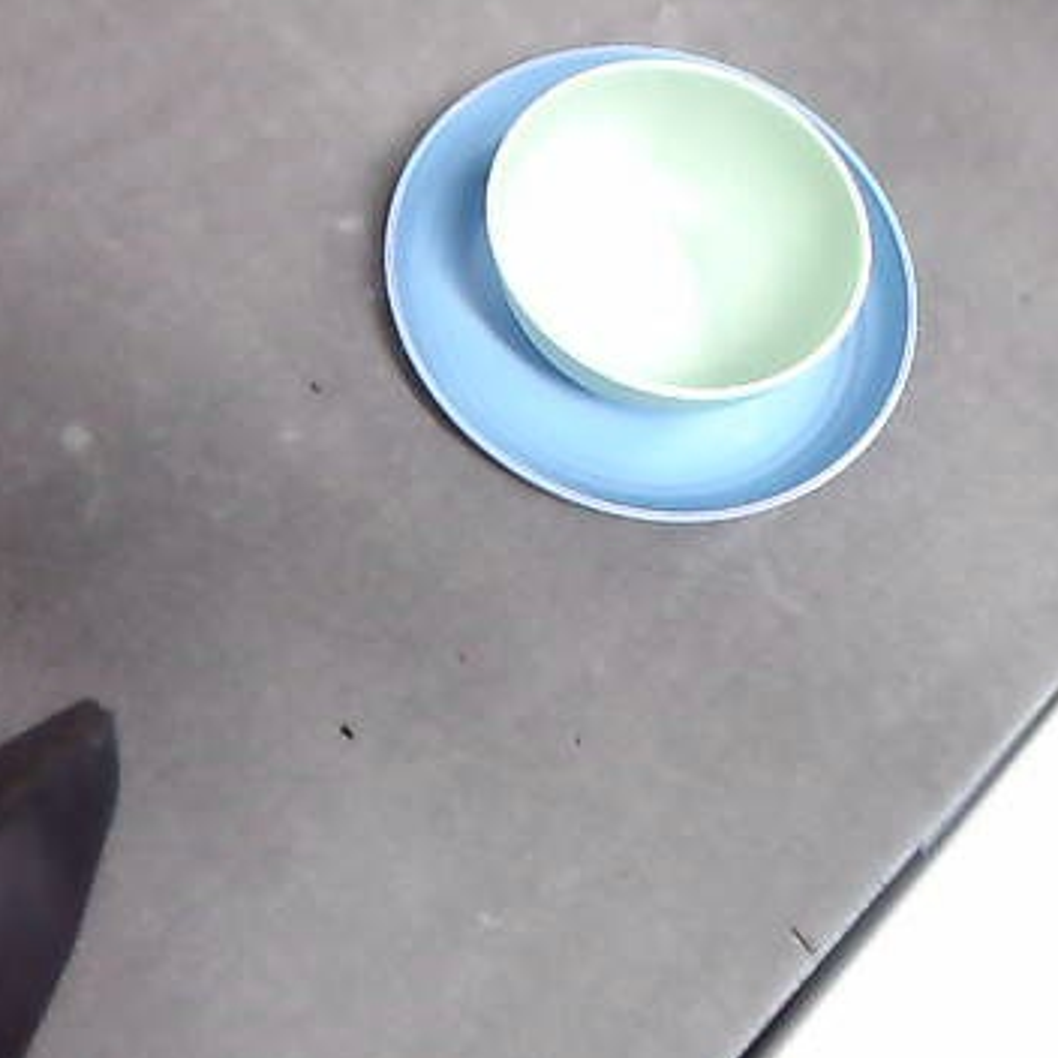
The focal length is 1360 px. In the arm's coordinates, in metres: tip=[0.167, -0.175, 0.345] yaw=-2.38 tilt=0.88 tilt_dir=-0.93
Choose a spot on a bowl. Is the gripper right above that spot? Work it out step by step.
Bowl: pixel (680, 223)
Where the gripper would land: (474, 1042)
Error right in the picture ≈ 0.063 m
Error up in the picture ≈ 0.289 m
Picture right, in the arm's axes = (cos(yaw), sin(yaw)) = (cos(-2.38), sin(-2.38)) = (-0.724, -0.690)
Picture up, in the arm's axes = (-sin(yaw), cos(yaw)) = (0.690, -0.724)
Move = error right × picture right + error up × picture up = 0.063 × (-0.724, -0.690) + 0.289 × (0.690, -0.724) = (0.154, -0.253) m
New position = tip + move = (0.167, -0.175) + (0.154, -0.253) = (0.321, -0.428) m
Length of the move = √(0.154² + (-0.253)²) = 0.296 m
Lined up (within 0.02 m)? 0.296 ≥ 0.02, so no
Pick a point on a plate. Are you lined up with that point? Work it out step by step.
Plate: pixel (458, 314)
Where the gripper would land: (474, 1042)
Error right in the picture ≈ -0.021 m
Error up in the picture ≈ 0.242 m
Picture right, in the arm's axes = (cos(yaw), sin(yaw)) = (cos(-2.38), sin(-2.38)) = (-0.724, -0.690)
Picture up, in the arm's axes = (-sin(yaw), cos(yaw)) = (0.690, -0.724)
Move = error right × picture right + error up × picture up = -0.021 × (-0.724, -0.690) + 0.242 × (0.690, -0.724) = (0.182, -0.161) m
New position = tip + move = (0.167, -0.175) + (0.182, -0.161) = (0.349, -0.336) m
Length of the move = √(0.182² + (-0.161)²) = 0.243 m
Lined up (within 0.02 m)? 0.243 ≥ 0.02, so no
